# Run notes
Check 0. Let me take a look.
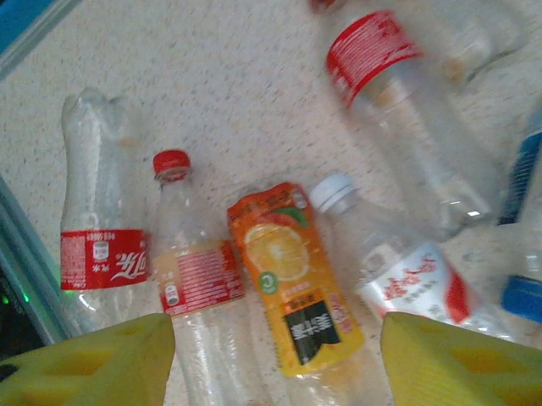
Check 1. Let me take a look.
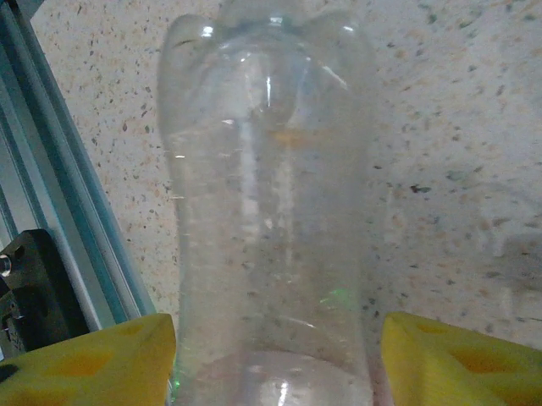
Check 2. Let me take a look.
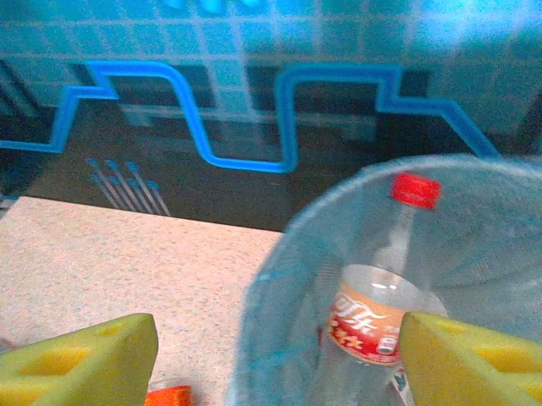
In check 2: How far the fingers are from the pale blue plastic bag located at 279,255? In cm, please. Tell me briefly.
10.9cm in a straight line.
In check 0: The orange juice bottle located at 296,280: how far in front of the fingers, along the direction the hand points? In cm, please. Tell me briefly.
10.1cm forward.
